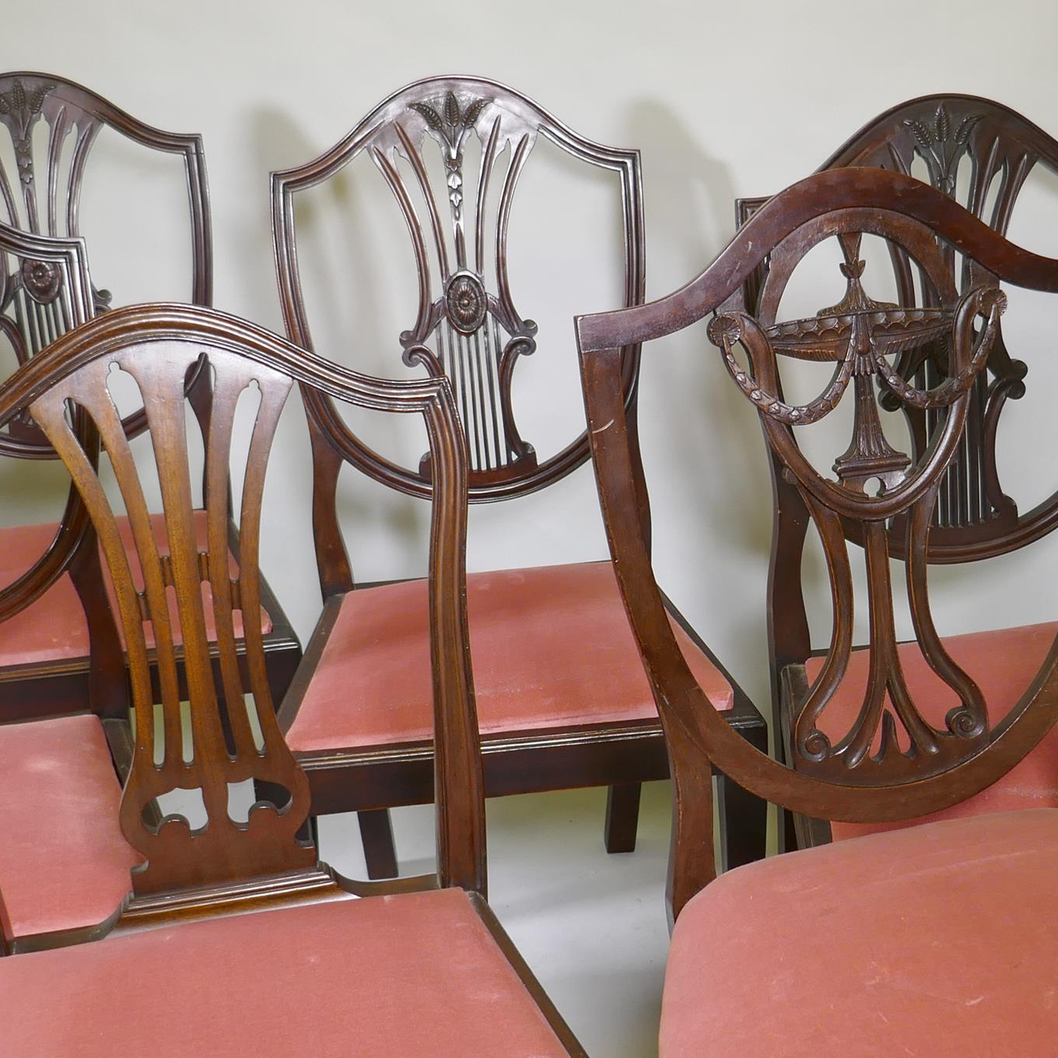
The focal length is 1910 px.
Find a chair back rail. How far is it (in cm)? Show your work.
Position in the image: (871, 500)
Endpoints: (864, 820), (871, 173)
Size in the image = √((871 - 864)² + (820 - 173)²) = 647 px
True size ≈ 56.8 cm
Distance = focal length × true size / size in the image = 1910 × 56.8 / 647 = 167.7 cm
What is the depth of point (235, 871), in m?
1.671
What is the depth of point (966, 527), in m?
2.157
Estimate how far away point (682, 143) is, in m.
2.517
